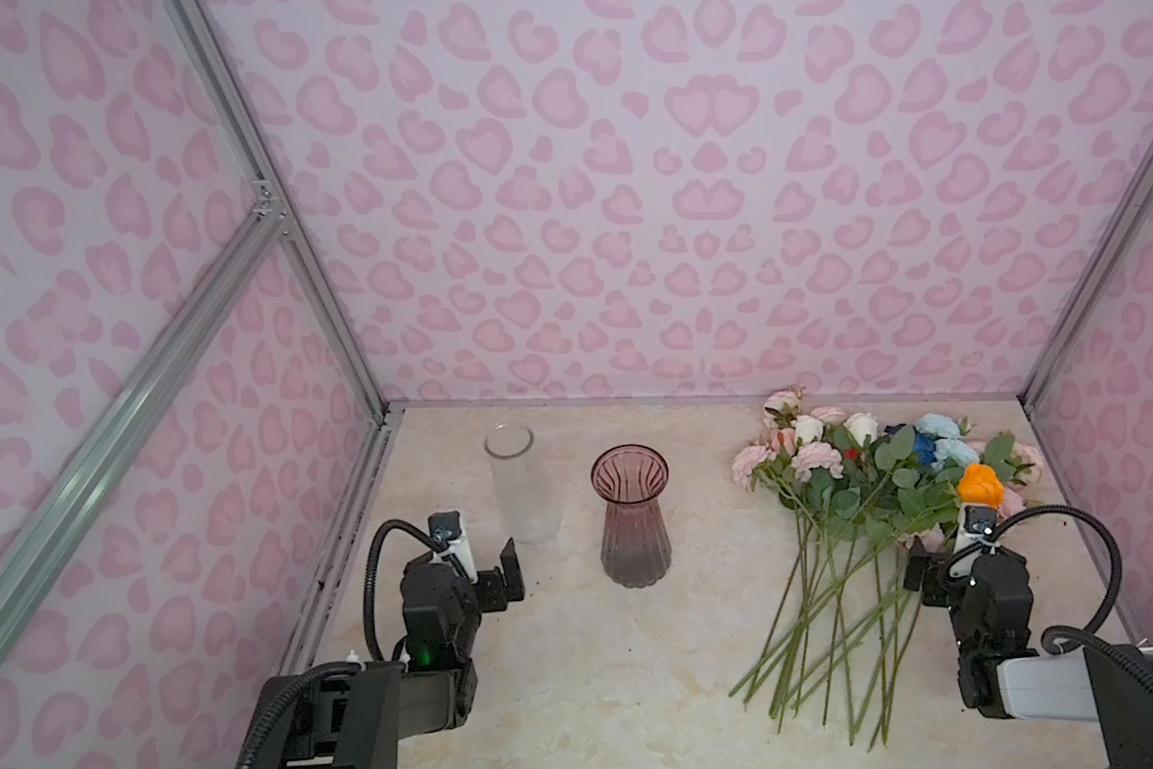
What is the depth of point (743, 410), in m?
1.226
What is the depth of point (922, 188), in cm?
97.8
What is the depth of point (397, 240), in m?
1.023
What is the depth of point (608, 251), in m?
1.044
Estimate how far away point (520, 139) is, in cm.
92.1
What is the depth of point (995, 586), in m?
0.718
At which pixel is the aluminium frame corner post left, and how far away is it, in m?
(211, 63), 0.807 m
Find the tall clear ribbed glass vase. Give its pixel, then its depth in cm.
(508, 440), 92.1 cm
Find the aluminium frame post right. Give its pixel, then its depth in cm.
(1091, 294), 106.6 cm
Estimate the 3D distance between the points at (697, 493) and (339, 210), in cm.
67.5
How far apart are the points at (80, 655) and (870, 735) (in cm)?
85.7
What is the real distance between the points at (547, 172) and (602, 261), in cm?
15.6
